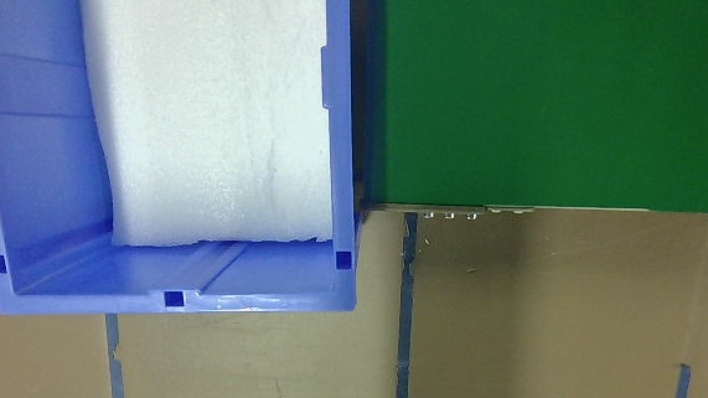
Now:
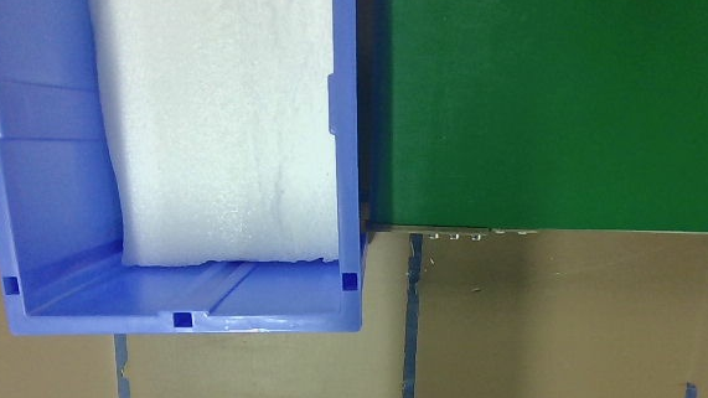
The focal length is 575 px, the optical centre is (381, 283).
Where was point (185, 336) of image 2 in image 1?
[177, 316]
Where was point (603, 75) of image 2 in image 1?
[601, 50]
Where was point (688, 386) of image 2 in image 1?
[682, 367]
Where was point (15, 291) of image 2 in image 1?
[2, 270]
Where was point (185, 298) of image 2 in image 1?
[176, 277]
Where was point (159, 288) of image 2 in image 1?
[150, 267]
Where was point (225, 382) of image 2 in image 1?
[218, 363]
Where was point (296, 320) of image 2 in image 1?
[290, 299]
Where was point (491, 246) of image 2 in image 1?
[486, 226]
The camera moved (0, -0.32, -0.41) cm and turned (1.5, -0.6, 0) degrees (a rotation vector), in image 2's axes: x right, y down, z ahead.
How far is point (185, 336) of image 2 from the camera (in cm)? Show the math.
In image 1: (177, 316)
Lens distortion: small
Corrected for the turn = (177, 316) rotated by (-1.5, 0.6, 0) degrees = (183, 331)
Shift in y = 331 - 336 = -5 px, too small to triangulate
Estimated depth: about 47.4 cm
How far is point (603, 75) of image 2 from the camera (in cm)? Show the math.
In image 1: (601, 50)
Lens distortion: small
Corrected for the turn = (601, 50) rotated by (-1.5, 0.6, 0) degrees = (606, 66)
Shift in y = 66 - 75 = -9 px, too small to triangulate
Estimated depth: about 35.4 cm
